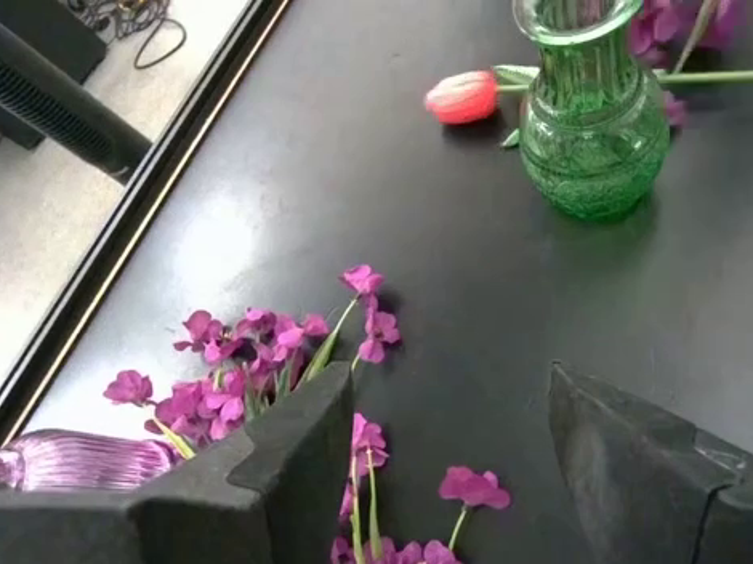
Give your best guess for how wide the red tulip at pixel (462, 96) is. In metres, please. The red tulip at pixel (462, 96): about 0.031 metres.
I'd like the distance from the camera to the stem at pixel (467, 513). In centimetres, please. The depth is 26.6 centimetres.
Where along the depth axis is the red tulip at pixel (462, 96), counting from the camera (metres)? 0.347 metres from the camera.
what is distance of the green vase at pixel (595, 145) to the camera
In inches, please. Approximately 9.5 inches.
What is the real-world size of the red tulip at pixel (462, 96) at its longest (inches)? I make the red tulip at pixel (462, 96) about 1.9 inches.
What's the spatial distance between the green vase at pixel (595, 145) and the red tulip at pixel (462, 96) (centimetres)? I get 13.2 centimetres.
